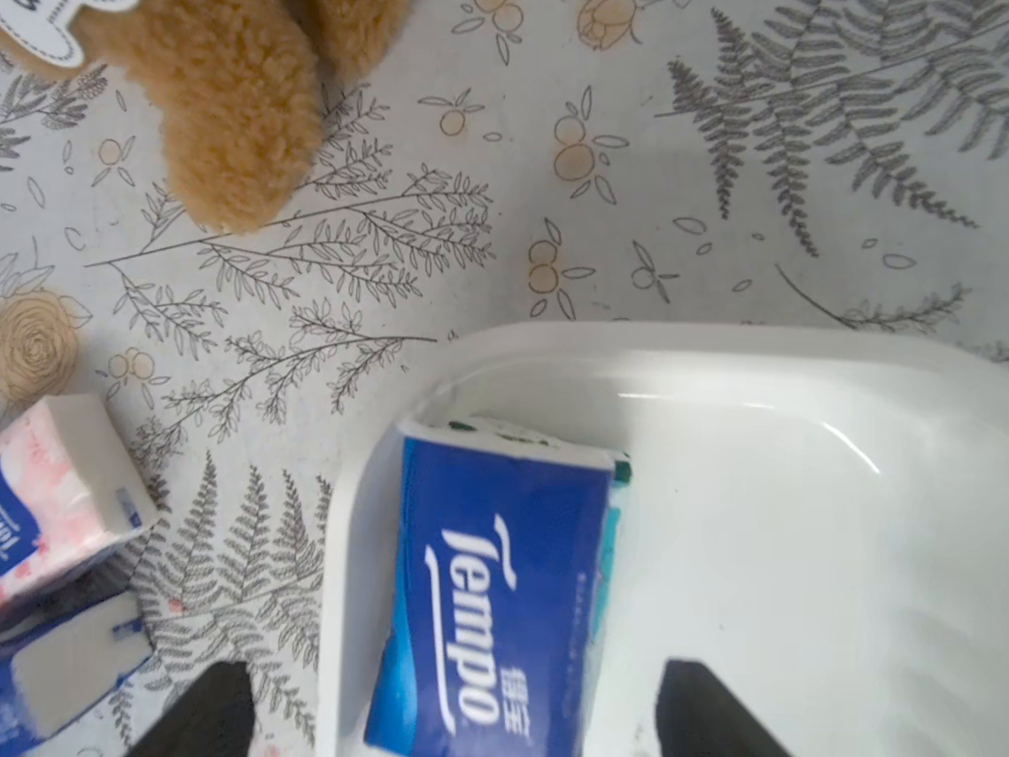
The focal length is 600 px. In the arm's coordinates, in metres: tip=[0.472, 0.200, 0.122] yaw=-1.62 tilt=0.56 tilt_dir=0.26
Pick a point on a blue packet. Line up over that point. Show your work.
Blue packet: pixel (512, 500)
Where the gripper would land: (490, 611)
Gap right in the picture ≈ 0.005 m
Gap up in the picture ≈ 0.023 m
Picture right, in the arm's axes = (cos(yaw), sin(yaw)) = (cos(-1.62), sin(-1.62)) = (-0.049, -0.999)
Picture up, in the arm's axes = (-sin(yaw), cos(yaw)) = (0.999, -0.049)
Move = gap right * picture right + gap up * picture up = 0.005 * (-0.049, -0.999) + 0.023 * (0.999, -0.049) = (0.023, -0.006) m
Target = tip + move = (0.472, 0.200) + (0.023, -0.006) = (0.495, 0.194) m
Length of the move = sqrt(0.023^2 + (-0.006)^2) = 0.024 m
Lined up to begin with (within 0.02 m)? 0.024 >= 0.02, so no
